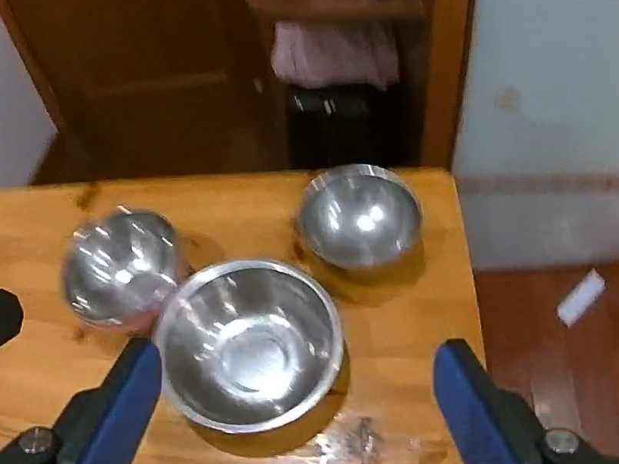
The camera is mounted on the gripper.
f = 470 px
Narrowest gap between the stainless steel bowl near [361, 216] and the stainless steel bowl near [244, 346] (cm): 3.2
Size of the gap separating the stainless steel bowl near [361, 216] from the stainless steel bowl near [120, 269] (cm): 10.7
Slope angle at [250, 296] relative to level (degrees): 49
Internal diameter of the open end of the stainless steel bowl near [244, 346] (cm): 13.8
